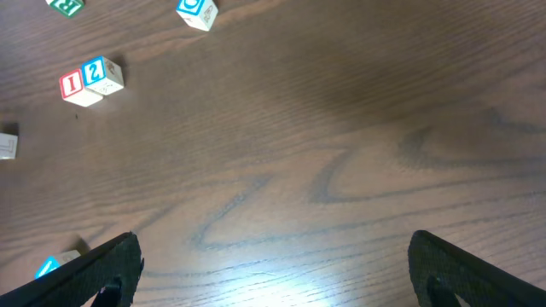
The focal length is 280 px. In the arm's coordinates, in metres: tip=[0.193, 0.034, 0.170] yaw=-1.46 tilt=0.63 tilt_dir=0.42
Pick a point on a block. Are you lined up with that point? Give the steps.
Block: at (198, 14)
Going straight down, the gripper lands at: (311, 218)
Offset right in the image ≈ -0.114 m
Offset up in the image ≈ 0.214 m
Image right, in the arm's axes = (cos(yaw), sin(yaw)) = (cos(-1.46), sin(-1.46)) = (0.111, -0.994)
Image up, in the arm's axes = (-sin(yaw), cos(yaw)) = (0.994, 0.111)
Move = offset right × image right + offset up × image up = -0.114 × (0.111, -0.994) + 0.214 × (0.994, 0.111) = (0.200, 0.137) m
Target = tip + move = (0.193, 0.034) + (0.200, 0.137) = (0.393, 0.171) m
Distance to move = √(0.200² + 0.137²) = 0.242 m
Lined up (within 0.02 m)? 0.242 ≥ 0.02, so no
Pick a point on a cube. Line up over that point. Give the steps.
Cube: at (103, 77)
Going straight down, the gripper lands at: (311, 218)
Offset right in the image ≈ -0.226 m
Offset up in the image ≈ 0.152 m
Image right, in the arm's axes = (cos(yaw), sin(yaw)) = (cos(-1.46), sin(-1.46)) = (0.111, -0.994)
Image up, in the arm's axes = (-sin(yaw), cos(yaw)) = (0.994, 0.111)
Move = offset right × image right + offset up × image up = -0.226 × (0.111, -0.994) + 0.152 × (0.994, 0.111) = (0.126, 0.242) m
Target = tip + move = (0.193, 0.034) + (0.126, 0.242) = (0.319, 0.276) m
Distance to move = √(0.126² + 0.242²) = 0.273 m
Already lined up (within 0.02 m)? 0.273 ≥ 0.02, so no
